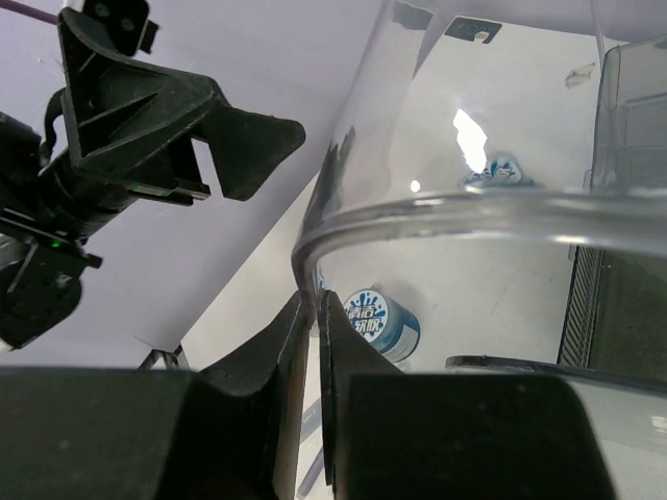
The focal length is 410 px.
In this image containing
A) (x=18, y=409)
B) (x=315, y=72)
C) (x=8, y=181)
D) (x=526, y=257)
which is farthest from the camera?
(x=315, y=72)

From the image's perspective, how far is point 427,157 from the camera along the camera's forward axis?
1.236 ft

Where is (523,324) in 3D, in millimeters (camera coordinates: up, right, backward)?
(-65, 182, -389)

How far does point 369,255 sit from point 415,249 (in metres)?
0.066

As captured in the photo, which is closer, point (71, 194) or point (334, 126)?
point (71, 194)

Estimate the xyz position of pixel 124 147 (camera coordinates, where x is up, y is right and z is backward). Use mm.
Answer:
(53, -102, -198)

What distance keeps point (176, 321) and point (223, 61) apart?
1.438 ft

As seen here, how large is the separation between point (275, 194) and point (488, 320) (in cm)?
41.5

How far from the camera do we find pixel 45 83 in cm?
45.5

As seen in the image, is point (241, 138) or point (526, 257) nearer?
point (241, 138)

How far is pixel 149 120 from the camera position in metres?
0.200

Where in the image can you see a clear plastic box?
[469, 198]

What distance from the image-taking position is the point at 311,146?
0.678 metres

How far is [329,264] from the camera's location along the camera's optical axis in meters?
0.572

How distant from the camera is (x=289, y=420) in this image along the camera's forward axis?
0.067 meters

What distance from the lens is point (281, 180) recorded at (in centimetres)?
68.4

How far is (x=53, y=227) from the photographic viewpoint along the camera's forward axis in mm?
290

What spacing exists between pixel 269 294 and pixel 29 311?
35.9 centimetres
